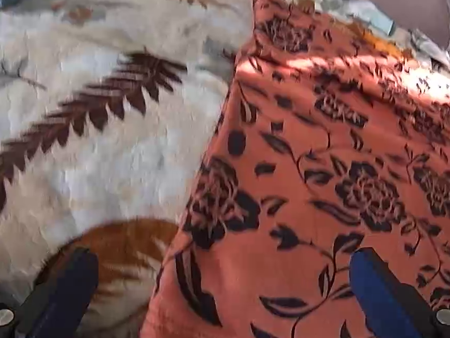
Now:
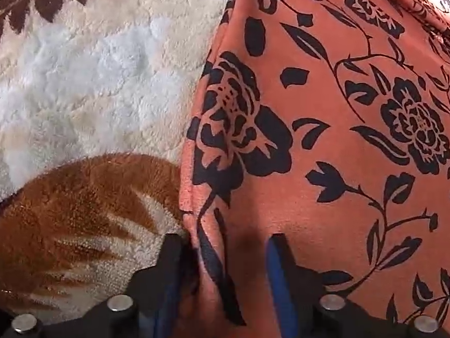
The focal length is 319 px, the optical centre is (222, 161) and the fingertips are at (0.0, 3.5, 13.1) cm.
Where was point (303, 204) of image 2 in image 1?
[266, 251]
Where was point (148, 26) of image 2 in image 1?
[165, 137]
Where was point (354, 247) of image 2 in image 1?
[308, 282]
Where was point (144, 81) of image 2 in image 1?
[163, 173]
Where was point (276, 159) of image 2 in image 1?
[247, 222]
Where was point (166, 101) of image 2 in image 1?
[176, 186]
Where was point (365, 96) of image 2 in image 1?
[321, 179]
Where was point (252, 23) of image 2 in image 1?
[235, 134]
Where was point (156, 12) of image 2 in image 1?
[170, 127]
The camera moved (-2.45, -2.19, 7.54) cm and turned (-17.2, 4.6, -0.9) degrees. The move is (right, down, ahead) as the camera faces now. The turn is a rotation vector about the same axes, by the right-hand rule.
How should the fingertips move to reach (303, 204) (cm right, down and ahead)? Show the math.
Match in image 1: (266, 251)
Lens distortion: small
With the camera's turn undone = (266, 251) rotated by (17.2, -4.6, 0.9) degrees = (238, 153)
Disparity in x = 238 - 303 = -65 px
Pixels from centre = 238 - 222 = 16 px
Depth = (focal length * move right - pixels from centre * move ahead) / disparity = (319 * (-2.45) - 16 * 7.54) / (-65) = (-781.55 - 120.64) / (-65) = -902.19 / (-65) = 13.9 cm
Right of the camera = (x - centre x) * depth / focal length = (303 - 222) * 13.9 / 319 = 3.5 cm
Down from the camera = (y - centre y) * depth / focal length = (204 - 161) * 13.9 / 319 = 1.9 cm
From the fingertips = (right, down, depth) - fingertips = (3.5, 1.9, 13.9) - (0.0, 3.5, 13.1) = (3.5, -1.6, 0.8) cm
Would the fingertips close on that exact spot? maybe
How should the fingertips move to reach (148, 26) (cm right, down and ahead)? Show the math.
Match in image 1: (165, 137)
Lens distortion: too large to triangulate
Depth by eye ~ 14.9 cm
Right of the camera ~ -3.8 cm
Down from the camera ~ -6.9 cm
From the fingertips = (right, down, depth) - fingertips = (-3.8, -6.9, 14.9) - (0.0, 3.5, 13.1) = (-3.8, -10.4, 1.8) cm
Would the fingertips close on that exact spot? no
